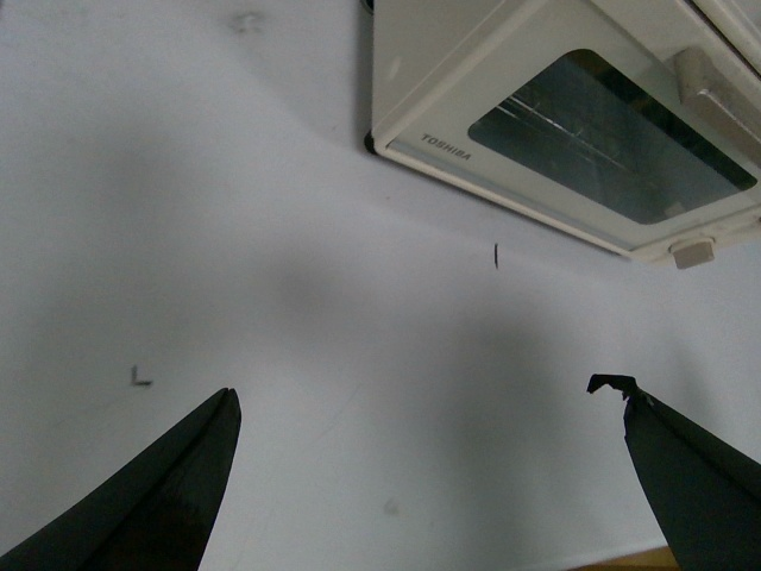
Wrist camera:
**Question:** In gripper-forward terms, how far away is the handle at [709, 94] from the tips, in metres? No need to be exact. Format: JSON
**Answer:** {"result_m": 0.14}

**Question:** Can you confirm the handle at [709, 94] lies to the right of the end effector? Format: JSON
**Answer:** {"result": true}

